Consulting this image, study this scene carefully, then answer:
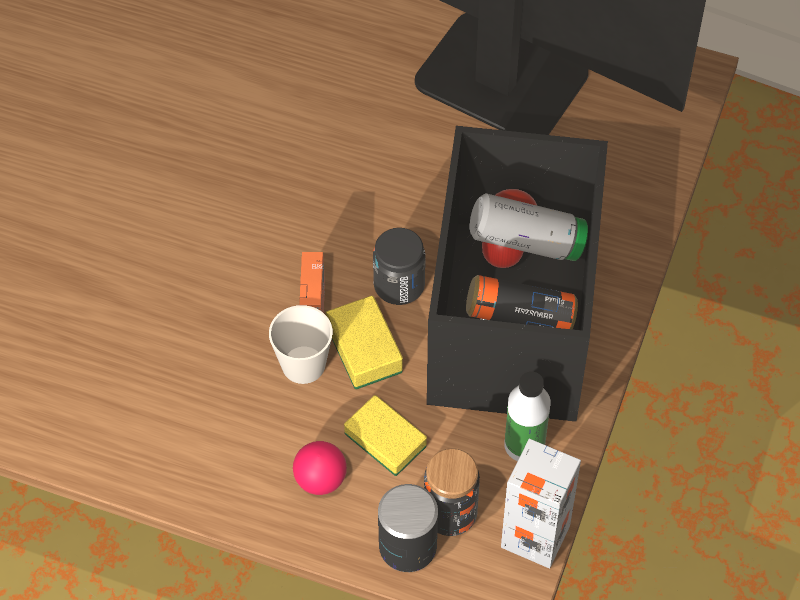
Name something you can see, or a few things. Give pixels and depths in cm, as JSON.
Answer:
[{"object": "sponge", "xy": [364, 342], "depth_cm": 259.1}, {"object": "jar", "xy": [453, 490], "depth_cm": 238.6}]

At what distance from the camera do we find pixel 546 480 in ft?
7.607

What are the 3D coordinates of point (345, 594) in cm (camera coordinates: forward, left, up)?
(313.5, 8.8, -47.5)

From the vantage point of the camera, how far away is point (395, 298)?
264.8cm

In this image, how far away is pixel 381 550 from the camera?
2.452 m

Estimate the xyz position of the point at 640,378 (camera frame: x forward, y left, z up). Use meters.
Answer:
(3.341, -0.413, -0.135)

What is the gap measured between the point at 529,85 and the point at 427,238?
0.302 m

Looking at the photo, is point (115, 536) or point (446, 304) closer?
point (446, 304)

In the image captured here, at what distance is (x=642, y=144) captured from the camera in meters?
2.809

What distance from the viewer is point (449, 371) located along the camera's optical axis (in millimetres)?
2503

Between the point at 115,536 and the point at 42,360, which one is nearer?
the point at 42,360

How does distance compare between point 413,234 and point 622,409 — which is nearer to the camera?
point 413,234

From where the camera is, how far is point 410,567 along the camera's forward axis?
2.446 m

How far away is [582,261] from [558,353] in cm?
30.4

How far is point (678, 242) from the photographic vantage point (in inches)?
137.23

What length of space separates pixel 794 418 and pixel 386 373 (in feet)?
3.246

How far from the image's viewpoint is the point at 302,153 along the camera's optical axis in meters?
2.802

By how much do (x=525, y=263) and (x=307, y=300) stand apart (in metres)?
0.323
